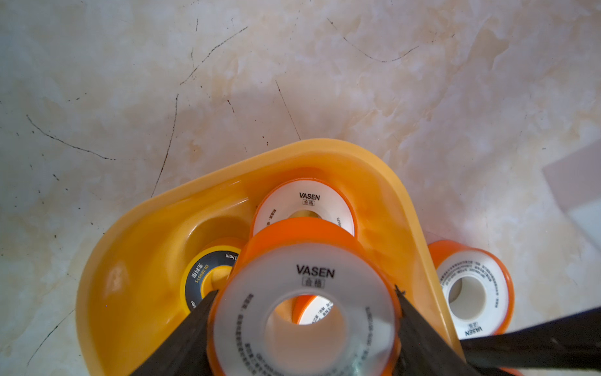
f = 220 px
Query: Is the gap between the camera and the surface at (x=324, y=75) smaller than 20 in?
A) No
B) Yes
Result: B) Yes
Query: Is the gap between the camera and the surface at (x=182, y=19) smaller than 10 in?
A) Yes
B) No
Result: A) Yes
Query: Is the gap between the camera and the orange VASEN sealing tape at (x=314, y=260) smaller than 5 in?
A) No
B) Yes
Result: B) Yes
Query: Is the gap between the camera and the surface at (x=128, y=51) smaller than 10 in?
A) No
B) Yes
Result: B) Yes
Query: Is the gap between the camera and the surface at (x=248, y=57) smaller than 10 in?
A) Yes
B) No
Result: A) Yes
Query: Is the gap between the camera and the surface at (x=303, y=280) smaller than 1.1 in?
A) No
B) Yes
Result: A) No
